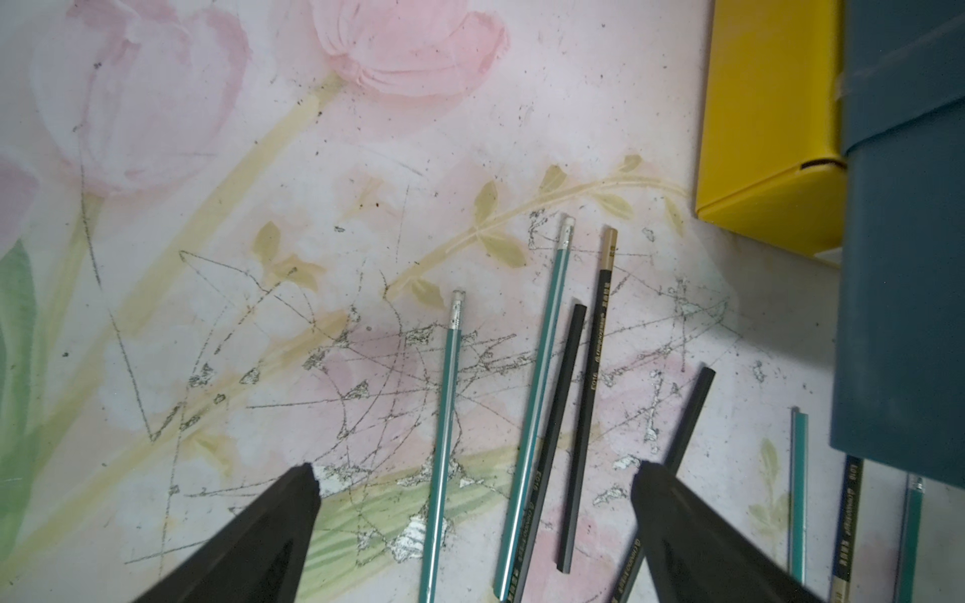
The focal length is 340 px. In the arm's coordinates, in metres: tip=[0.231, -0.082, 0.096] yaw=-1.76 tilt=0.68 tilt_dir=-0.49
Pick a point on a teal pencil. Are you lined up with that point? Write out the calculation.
Teal pencil: at (544, 355)
Spot straight below the gripper: (440, 430)
Gap right in the picture ≈ 0.057 m
Gap up in the picture ≈ 0.034 m
Picture right, in the arm's axes = (cos(yaw), sin(yaw)) = (cos(-1.76), sin(-1.76)) = (-0.188, -0.982)
Picture up, in the arm's axes = (-sin(yaw), cos(yaw)) = (0.982, -0.188)
Move = gap right × picture right + gap up × picture up = 0.057 × (-0.188, -0.982) + 0.034 × (0.982, -0.188) = (0.023, -0.062) m
New position = tip + move = (0.231, -0.082) + (0.023, -0.062) = (0.254, -0.144) m
Distance to move = √(0.023² + (-0.062)²) = 0.066 m
Lined up (within 0.02 m)? 0.066 ≥ 0.02, so no
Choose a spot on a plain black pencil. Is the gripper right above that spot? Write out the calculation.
Plain black pencil: at (705, 378)
Spot straight below the gripper: (440, 430)
Gap right in the picture ≈ 0.162 m
Gap up in the picture ≈ 0.021 m
Picture right, in the arm's axes = (cos(yaw), sin(yaw)) = (cos(-1.76), sin(-1.76)) = (-0.188, -0.982)
Picture up, in the arm's axes = (-sin(yaw), cos(yaw)) = (0.982, -0.188)
Move = gap right × picture right + gap up × picture up = 0.162 × (-0.188, -0.982) + 0.021 × (0.982, -0.188) = (-0.010, -0.163) m
New position = tip + move = (0.231, -0.082) + (-0.010, -0.163) = (0.221, -0.245) m
Distance to move = √((-0.010)² + (-0.163)²) = 0.163 m
Lined up (within 0.02 m)? 0.163 ≥ 0.02, so no
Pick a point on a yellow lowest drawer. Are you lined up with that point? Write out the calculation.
Yellow lowest drawer: at (772, 181)
Spot straight below the gripper: (440, 430)
Gap right in the picture ≈ 0.161 m
Gap up in the picture ≈ 0.115 m
Picture right, in the arm's axes = (cos(yaw), sin(yaw)) = (cos(-1.76), sin(-1.76)) = (-0.188, -0.982)
Picture up, in the arm's axes = (-sin(yaw), cos(yaw)) = (0.982, -0.188)
Move = gap right × picture right + gap up × picture up = 0.161 × (-0.188, -0.982) + 0.115 × (0.982, -0.188) = (0.083, -0.180) m
New position = tip + move = (0.231, -0.082) + (0.083, -0.180) = (0.314, -0.262) m
Distance to move = √(0.083² + (-0.180)²) = 0.198 m
Lined up (within 0.02 m)? 0.198 ≥ 0.02, so no
